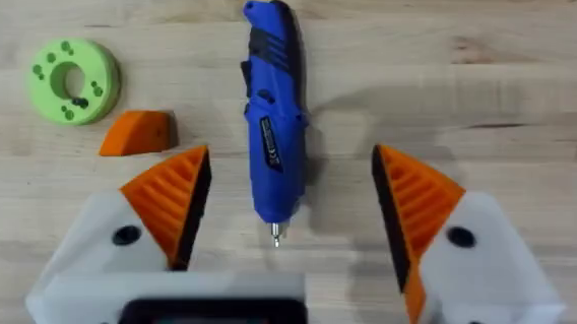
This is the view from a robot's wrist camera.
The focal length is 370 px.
Query: I'd like the distance from the camera to the green disc. Report lengths in cm.
Result: 39.0 cm
Query: need width of the screwdriver
Report lengths in cm.
Result: 5.4 cm
Query: What is the real-world size of the screwdriver at its longest (cm)?
Result: 21.4 cm
